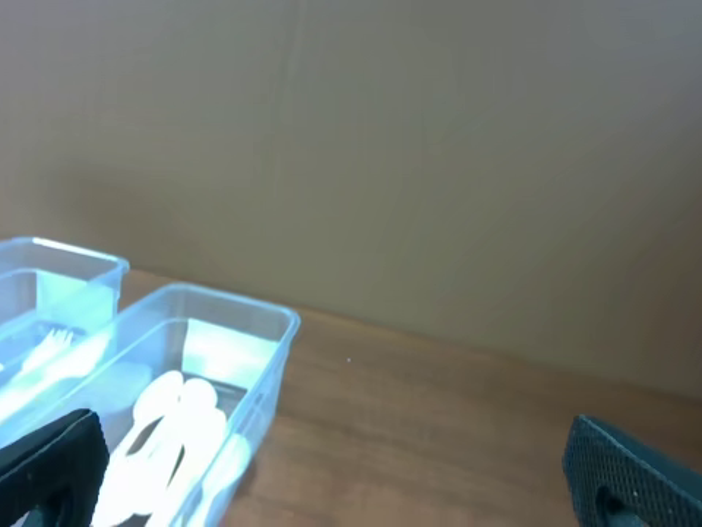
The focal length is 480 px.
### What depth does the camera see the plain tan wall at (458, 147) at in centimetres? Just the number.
56.0

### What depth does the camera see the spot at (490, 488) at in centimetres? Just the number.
39.6

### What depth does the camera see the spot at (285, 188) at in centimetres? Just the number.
61.1

